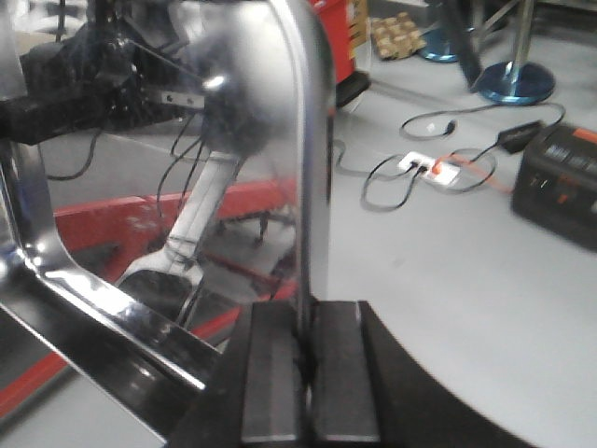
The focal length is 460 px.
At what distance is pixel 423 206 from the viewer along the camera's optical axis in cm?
146.0

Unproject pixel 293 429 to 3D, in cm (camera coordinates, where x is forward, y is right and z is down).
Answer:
(8.3, -0.1, 3.9)

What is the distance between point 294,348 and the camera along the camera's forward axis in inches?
4.08

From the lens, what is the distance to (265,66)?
0.461 feet

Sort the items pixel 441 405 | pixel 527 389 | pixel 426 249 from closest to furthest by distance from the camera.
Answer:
pixel 441 405 < pixel 527 389 < pixel 426 249

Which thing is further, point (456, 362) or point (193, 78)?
point (456, 362)

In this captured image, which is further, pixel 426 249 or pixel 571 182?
pixel 571 182

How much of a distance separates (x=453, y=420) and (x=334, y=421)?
21 mm

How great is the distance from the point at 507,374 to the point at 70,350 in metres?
1.094

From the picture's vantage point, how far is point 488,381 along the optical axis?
3.551ft

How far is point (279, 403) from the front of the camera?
3.41 inches

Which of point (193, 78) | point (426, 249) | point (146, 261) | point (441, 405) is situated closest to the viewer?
point (441, 405)

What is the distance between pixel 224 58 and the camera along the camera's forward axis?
148 millimetres

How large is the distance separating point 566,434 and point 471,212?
0.643 meters

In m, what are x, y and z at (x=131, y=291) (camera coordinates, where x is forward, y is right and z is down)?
(0.219, -0.078, 0.039)

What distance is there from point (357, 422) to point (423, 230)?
138.8 cm

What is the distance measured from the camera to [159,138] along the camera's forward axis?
0.593ft

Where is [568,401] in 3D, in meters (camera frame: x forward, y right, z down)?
(1.060, 0.615, 0.440)

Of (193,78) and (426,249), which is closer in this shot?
(193,78)

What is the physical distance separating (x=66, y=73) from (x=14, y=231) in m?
0.111

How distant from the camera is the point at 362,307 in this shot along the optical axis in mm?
112

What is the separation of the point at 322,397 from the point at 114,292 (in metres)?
0.168

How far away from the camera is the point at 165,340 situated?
0.671 feet
